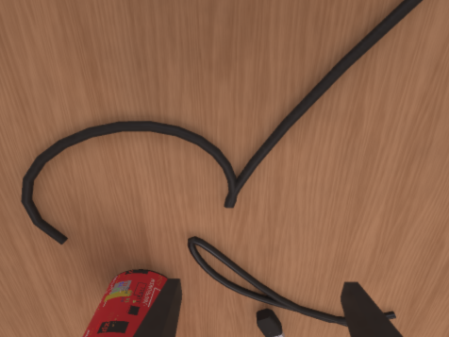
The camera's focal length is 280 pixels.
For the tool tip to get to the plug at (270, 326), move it 2.0 centimetres to the right, 14.5 centimetres down and 7.7 centimetres forward.
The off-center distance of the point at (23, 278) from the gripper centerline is 20.6 centimetres to the left.
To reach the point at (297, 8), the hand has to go right.
